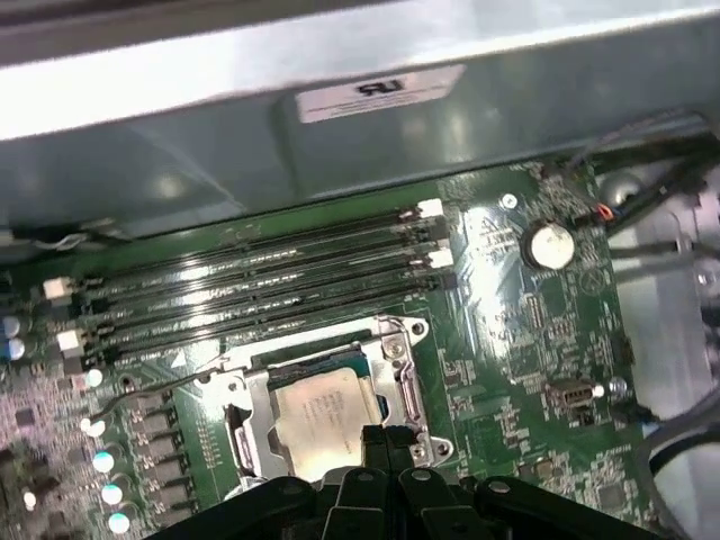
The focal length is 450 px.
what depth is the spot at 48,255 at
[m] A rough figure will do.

About 0.18 m from the camera.

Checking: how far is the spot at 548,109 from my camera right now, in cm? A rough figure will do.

12 cm.

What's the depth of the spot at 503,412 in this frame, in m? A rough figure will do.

Looks like 0.20 m.

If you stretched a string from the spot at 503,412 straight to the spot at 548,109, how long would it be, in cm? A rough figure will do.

Around 13 cm, point to point.

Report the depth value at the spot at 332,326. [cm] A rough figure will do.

Its depth is about 19 cm.

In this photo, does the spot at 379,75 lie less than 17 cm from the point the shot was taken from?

Yep.

